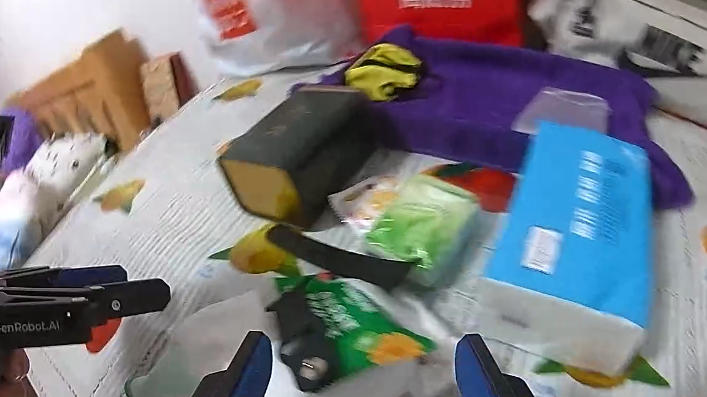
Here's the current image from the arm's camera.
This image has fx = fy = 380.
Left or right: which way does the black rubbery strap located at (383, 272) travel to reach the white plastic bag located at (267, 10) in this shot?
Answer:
Left.
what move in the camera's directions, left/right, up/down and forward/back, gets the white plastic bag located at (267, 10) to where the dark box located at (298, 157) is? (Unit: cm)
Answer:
Right 8.5 cm, then down 25.8 cm, then back 17.7 cm.
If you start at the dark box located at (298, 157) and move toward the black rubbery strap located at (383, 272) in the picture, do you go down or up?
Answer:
Down.
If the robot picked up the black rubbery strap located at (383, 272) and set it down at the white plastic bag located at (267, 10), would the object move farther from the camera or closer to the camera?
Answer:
Farther.
